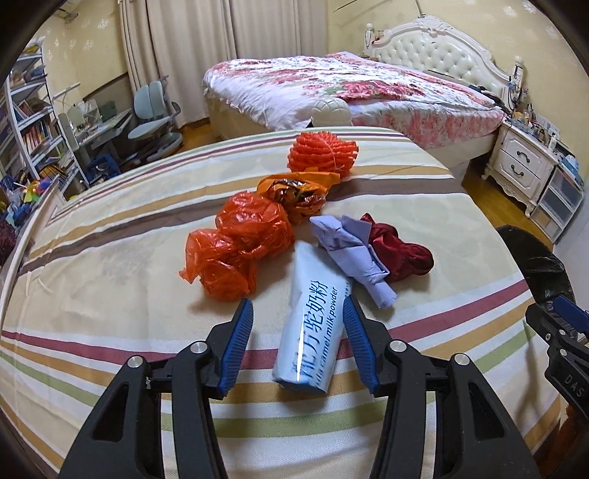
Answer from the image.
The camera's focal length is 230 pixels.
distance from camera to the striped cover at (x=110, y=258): 6.9 inches
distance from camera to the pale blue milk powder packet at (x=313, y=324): 4.2 inches
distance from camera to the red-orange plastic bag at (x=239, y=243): 5.3 inches
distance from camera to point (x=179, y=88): 70.2 inches
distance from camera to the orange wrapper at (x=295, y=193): 6.3 inches
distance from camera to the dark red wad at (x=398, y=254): 5.2 inches
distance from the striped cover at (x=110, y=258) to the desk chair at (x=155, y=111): 90.9 inches
